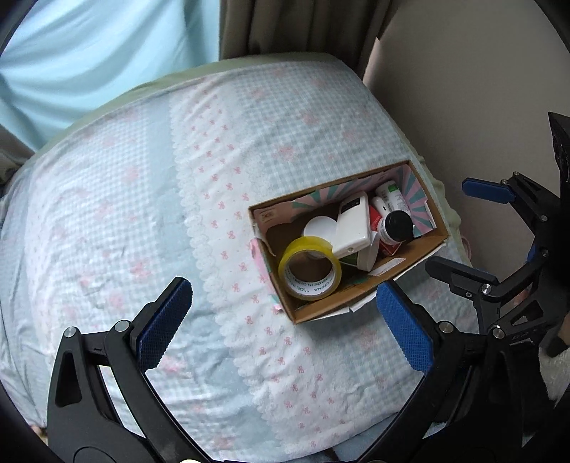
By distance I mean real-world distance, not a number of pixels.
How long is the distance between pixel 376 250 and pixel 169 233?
14.84 inches

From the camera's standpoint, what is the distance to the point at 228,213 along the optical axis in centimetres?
40.0

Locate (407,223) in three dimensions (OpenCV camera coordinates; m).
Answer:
(0.212, 0.009, 0.338)

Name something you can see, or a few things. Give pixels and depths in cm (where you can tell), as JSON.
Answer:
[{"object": "wall", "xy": [463, 89]}, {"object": "bed", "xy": [125, 214], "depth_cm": 37.3}, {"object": "yellow tape roll", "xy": [309, 271], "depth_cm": 37.8}, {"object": "open cardboard box", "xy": [390, 272], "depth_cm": 30.0}, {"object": "white round lid", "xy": [320, 225], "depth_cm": 36.4}, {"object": "black-capped bottle", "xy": [398, 225], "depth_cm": 33.8}]

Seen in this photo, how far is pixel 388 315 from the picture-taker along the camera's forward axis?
0.092 meters

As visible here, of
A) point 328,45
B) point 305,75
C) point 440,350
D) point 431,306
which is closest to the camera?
point 440,350

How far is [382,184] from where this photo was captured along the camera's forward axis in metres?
0.411

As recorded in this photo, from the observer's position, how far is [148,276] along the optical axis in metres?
0.345

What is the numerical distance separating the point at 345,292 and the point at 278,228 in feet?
0.540

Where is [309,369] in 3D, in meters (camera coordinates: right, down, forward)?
(0.043, 0.265, 0.316)

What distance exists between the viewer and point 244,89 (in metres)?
0.508

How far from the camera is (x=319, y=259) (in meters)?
0.387

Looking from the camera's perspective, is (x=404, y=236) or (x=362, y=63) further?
(x=362, y=63)

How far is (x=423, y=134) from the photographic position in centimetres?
61.8

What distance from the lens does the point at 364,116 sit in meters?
0.519

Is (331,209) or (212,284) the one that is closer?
(212,284)

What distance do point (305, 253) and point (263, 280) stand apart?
8.9 centimetres

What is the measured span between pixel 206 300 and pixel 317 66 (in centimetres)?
70.3
